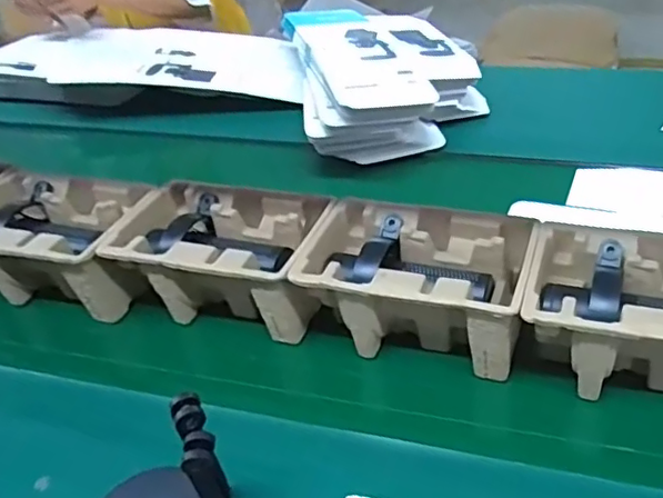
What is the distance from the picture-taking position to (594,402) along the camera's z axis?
0.566 meters

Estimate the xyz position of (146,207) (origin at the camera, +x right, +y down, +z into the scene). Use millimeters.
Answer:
(-212, -49, 785)

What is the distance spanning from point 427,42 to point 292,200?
0.557m

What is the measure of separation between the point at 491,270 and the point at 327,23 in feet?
2.480

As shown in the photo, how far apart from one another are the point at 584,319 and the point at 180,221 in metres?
0.450

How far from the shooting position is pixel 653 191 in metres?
0.789

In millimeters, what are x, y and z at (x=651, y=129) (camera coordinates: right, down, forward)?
(526, -197, 970)

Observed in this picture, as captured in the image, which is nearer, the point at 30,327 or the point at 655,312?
the point at 655,312

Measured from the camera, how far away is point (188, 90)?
4.037 feet

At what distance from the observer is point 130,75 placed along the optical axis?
4.333ft

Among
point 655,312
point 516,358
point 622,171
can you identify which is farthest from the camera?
point 622,171

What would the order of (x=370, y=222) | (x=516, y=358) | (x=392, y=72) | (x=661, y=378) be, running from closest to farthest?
(x=661, y=378)
(x=516, y=358)
(x=370, y=222)
(x=392, y=72)

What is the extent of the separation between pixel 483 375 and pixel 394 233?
17.4 cm

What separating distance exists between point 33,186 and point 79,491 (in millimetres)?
420

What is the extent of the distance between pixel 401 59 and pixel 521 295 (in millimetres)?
614

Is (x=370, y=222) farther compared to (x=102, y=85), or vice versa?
(x=102, y=85)

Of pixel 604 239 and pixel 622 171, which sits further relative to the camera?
pixel 622 171

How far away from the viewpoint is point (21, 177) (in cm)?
87.0

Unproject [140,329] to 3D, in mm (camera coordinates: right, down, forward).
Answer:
(-216, 93, 778)

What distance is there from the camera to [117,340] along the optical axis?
77.6 cm

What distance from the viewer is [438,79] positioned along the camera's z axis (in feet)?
3.216

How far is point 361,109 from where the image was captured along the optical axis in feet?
3.024

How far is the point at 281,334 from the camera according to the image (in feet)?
2.232
